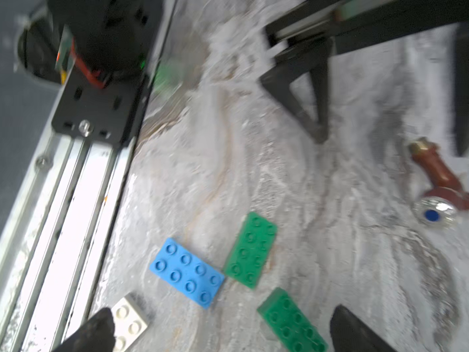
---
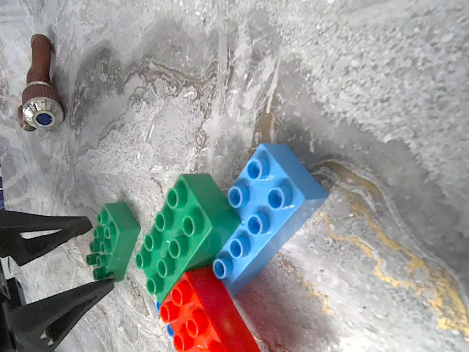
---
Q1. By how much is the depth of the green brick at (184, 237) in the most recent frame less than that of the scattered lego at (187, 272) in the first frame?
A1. 2.2 inches

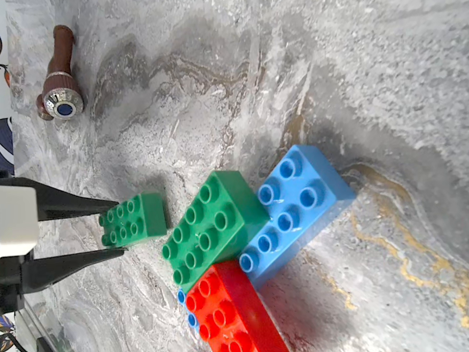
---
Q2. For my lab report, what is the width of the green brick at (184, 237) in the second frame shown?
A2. 1.4 inches

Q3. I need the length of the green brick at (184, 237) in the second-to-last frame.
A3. 2.5 inches

